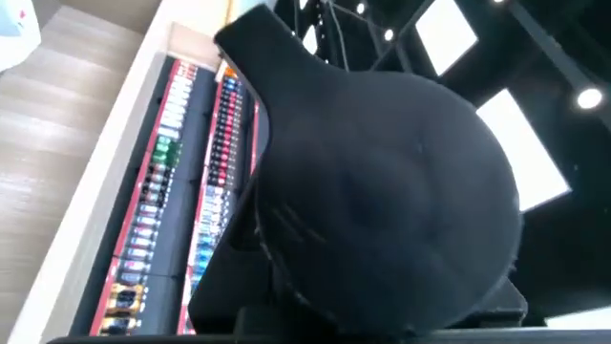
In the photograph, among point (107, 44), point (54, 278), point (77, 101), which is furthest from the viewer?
point (107, 44)

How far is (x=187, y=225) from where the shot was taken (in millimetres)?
732

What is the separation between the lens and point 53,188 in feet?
1.872

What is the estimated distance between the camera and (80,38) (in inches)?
30.99

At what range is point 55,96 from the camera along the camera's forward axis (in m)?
0.669

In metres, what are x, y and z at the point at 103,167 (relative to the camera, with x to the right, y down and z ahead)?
(-0.296, -0.006, 0.461)

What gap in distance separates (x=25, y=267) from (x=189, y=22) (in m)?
0.717

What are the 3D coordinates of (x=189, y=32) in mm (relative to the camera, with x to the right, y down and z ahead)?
(-333, -413, 913)

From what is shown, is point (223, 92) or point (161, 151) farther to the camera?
point (223, 92)

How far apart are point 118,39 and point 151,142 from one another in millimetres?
318

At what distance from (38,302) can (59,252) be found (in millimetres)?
57

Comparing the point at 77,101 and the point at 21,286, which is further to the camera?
the point at 77,101

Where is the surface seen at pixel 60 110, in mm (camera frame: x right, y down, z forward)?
(-516, -132, 659)

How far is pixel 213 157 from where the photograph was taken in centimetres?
84.9

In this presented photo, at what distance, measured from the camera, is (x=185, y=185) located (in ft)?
2.563

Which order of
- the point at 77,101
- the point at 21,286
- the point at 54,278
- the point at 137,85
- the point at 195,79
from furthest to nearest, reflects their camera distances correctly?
the point at 195,79
the point at 77,101
the point at 137,85
the point at 21,286
the point at 54,278

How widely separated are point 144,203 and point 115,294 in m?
0.200

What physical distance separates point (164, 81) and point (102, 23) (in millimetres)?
210

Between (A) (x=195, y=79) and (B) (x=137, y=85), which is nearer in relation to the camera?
(B) (x=137, y=85)

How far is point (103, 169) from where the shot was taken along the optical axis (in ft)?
1.508

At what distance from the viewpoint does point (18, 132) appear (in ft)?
1.947

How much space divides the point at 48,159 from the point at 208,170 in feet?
1.090

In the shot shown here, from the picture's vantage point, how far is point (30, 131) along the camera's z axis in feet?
1.984
